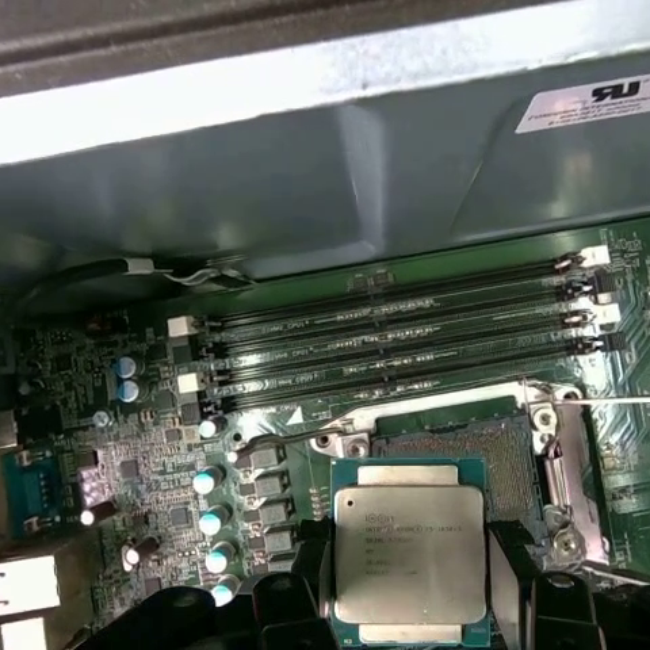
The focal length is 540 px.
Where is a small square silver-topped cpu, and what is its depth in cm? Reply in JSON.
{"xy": [408, 540], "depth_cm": 14.7}
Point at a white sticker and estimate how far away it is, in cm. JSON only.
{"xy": [633, 95], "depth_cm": 9.3}
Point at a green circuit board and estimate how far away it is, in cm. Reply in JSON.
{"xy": [290, 352], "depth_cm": 20.2}
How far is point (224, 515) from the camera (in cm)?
19.9
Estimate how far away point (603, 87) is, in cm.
8.8
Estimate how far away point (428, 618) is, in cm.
14.6
